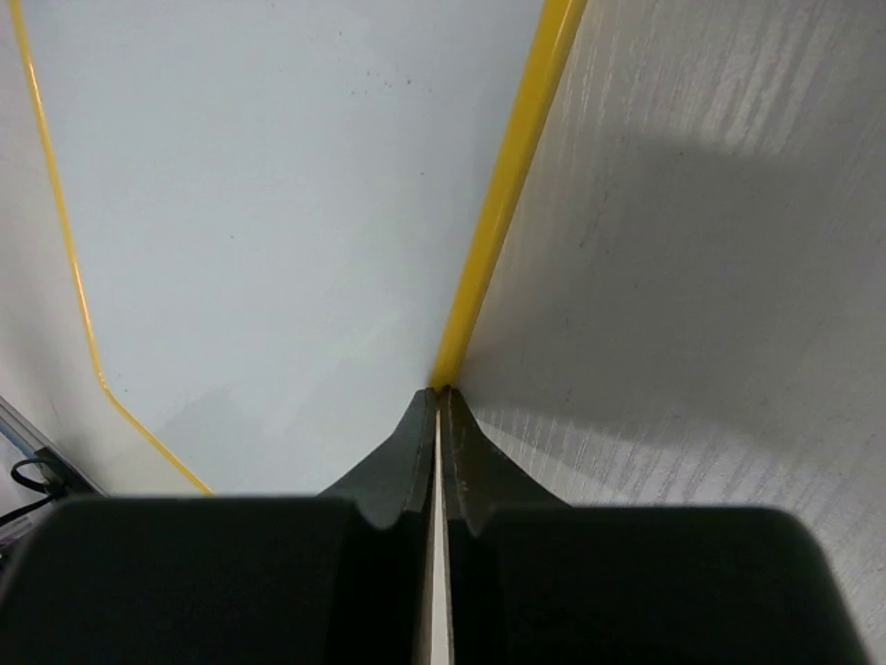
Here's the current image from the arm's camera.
<question>How far ahead of your fingertips is the spot seen at column 278, row 208, counting only the way the gripper faces? In centimetres, please.</question>
<answer>5.1 cm</answer>
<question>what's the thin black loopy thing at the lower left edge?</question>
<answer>it looks like a black cable.</answer>
<question>Looking at the image, is the spot seen at column 278, row 208 situated on the gripper's left or right?</question>
<answer>left</answer>
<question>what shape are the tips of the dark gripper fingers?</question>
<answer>they taper in to narrow, pointed ends.</answer>
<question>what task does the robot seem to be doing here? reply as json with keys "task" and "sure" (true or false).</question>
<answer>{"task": "gripping or following the yellow strip along the pale surface", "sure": false}</answer>
